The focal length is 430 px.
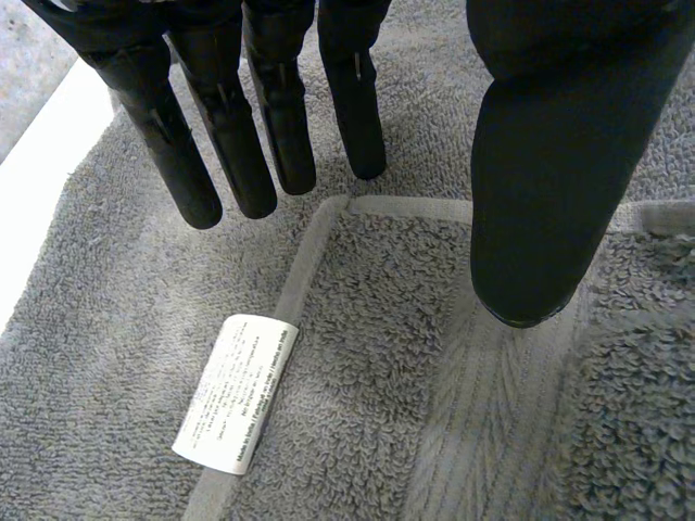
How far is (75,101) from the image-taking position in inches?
21.00

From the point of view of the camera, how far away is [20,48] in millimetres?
561

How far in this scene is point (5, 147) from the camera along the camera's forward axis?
552 millimetres

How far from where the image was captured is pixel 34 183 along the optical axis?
46.9 centimetres

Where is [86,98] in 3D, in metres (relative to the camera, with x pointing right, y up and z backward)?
(-0.322, 0.204, -0.519)

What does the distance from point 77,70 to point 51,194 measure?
0.862 ft

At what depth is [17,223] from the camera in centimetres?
44.4

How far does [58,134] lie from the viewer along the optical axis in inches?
19.93

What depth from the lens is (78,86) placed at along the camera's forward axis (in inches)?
21.91

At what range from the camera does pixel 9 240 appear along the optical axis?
434 mm

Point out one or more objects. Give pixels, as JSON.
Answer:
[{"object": "white tag", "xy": [236, 394]}]

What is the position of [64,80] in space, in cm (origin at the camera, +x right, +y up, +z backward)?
(-39.9, 25.8, -59.3)
